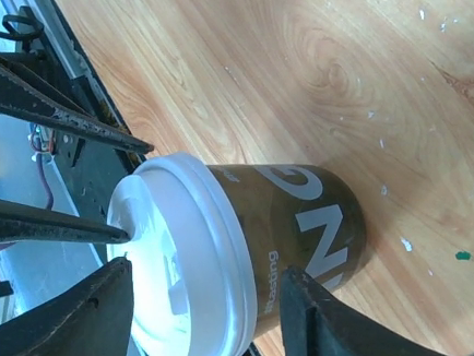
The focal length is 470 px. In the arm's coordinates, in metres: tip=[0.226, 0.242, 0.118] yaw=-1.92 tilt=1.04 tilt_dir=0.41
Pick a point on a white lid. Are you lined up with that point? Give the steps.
White lid: at (172, 210)
Going straight down, the gripper lands at: (236, 262)
Gap right in the picture ≈ -0.020 m
Gap up in the picture ≈ 0.017 m
Picture right, in the arm's axes = (cos(yaw), sin(yaw)) = (cos(-1.92), sin(-1.92)) = (-0.342, -0.940)
Picture up, in the arm's axes = (-sin(yaw), cos(yaw)) = (0.940, -0.342)
Move = gap right · picture right + gap up · picture up = -0.020 · (-0.342, -0.940) + 0.017 · (0.940, -0.342) = (0.023, 0.013) m
New position = tip + move = (0.226, 0.242) + (0.023, 0.013) = (0.249, 0.255) m
Length of the move = √(0.023² + 0.013²) = 0.026 m
Lined up (within 0.02 m)? 0.026 ≥ 0.02, so no
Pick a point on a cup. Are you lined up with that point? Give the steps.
Cup: at (223, 222)
Going straight down, the gripper lands at: (236, 262)
Gap right in the picture ≈ -0.006 m
Gap up in the picture ≈ 0.013 m
Picture right, in the arm's axes = (cos(yaw), sin(yaw)) = (cos(-1.92), sin(-1.92)) = (-0.342, -0.940)
Picture up, in the arm's axes = (-sin(yaw), cos(yaw)) = (0.940, -0.342)
Move = gap right · picture right + gap up · picture up = -0.006 · (-0.342, -0.940) + 0.013 · (0.940, -0.342) = (0.014, 0.001) m
New position = tip + move = (0.226, 0.242) + (0.014, 0.001) = (0.240, 0.243) m
Length of the move = √(0.014² + 0.001²) = 0.014 m
Lined up (within 0.02 m)? 0.014 < 0.02, so yes
